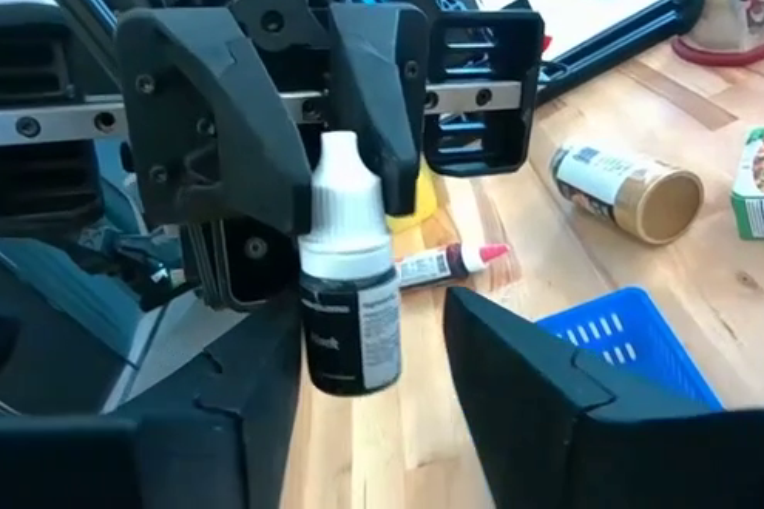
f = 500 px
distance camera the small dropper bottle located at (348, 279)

That's 8.6 cm.

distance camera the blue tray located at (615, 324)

That's 31.3 cm.

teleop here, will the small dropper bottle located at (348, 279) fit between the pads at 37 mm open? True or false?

true

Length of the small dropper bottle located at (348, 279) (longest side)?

I make the small dropper bottle located at (348, 279) about 4.7 cm.

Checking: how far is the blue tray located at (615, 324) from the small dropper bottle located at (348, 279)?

About 29.0 cm.

